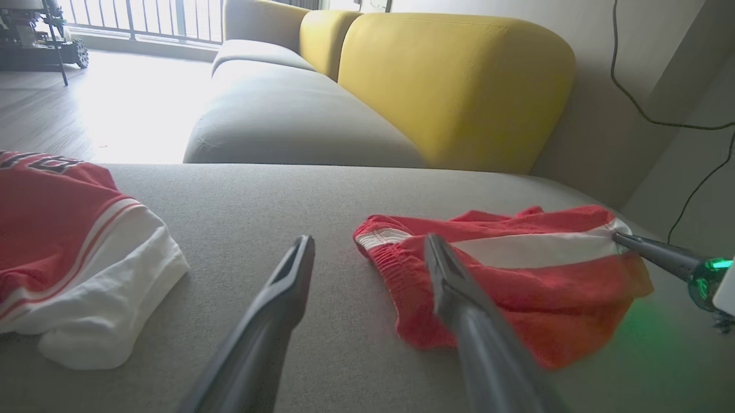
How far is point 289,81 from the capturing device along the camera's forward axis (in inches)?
40.83

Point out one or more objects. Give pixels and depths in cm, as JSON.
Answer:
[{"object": "yellow backrest", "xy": [459, 86], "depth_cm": 68.5}]

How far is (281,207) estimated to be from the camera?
1.052 ft

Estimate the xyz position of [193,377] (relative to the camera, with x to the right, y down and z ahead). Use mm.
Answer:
(-105, 96, 164)

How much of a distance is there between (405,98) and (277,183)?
26.64 inches

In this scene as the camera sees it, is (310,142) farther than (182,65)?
No

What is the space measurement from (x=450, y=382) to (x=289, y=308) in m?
0.172

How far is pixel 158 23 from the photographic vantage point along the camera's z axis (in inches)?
115.17

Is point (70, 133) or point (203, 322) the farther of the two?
point (70, 133)

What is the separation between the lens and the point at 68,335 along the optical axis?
5.93 inches

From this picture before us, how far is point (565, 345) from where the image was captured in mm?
222

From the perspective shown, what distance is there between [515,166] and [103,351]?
0.864 metres

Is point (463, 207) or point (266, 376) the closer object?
point (266, 376)

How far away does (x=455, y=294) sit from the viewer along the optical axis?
7.8 cm

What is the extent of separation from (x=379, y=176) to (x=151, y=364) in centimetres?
36.1

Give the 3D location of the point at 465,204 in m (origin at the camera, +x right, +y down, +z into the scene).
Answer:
(0.144, -0.021, 0.414)

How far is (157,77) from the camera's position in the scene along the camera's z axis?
2200 millimetres

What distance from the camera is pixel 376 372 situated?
191mm
